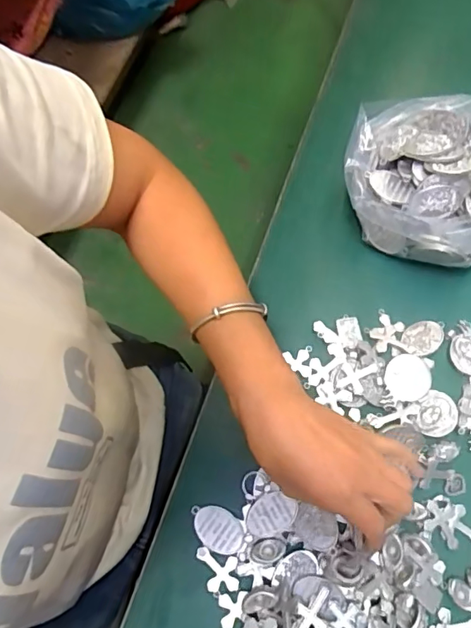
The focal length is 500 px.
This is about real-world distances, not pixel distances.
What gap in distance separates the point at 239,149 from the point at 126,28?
1.229 ft

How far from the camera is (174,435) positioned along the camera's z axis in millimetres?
522

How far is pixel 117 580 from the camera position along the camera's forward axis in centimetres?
46.8

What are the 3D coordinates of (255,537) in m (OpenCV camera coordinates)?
(0.016, 0.169, 0.372)

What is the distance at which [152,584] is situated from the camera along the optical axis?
37.3cm

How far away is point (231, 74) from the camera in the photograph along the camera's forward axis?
141.0cm

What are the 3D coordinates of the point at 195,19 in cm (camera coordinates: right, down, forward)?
(-11.1, -83.0, 145.2)

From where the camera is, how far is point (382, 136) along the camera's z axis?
1.407 feet

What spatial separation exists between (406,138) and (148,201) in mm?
220

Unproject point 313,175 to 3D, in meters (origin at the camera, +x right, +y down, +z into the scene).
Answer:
(0.076, -0.134, 0.487)

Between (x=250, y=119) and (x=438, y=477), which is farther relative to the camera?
(x=250, y=119)

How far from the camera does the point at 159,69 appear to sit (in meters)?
1.41

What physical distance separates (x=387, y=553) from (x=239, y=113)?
1239 mm

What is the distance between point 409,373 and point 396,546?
0.13 meters

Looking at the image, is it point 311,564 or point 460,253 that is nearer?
point 311,564

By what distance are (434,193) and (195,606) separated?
0.37 meters

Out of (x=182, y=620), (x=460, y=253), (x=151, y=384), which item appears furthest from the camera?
(x=151, y=384)

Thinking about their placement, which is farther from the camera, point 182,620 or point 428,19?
point 428,19

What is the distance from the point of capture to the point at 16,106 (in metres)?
0.27

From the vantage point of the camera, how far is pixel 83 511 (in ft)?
1.03

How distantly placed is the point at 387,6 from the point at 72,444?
21.68 inches

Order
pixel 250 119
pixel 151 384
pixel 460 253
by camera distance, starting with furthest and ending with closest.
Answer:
pixel 250 119, pixel 151 384, pixel 460 253

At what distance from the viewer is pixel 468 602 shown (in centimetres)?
35.3
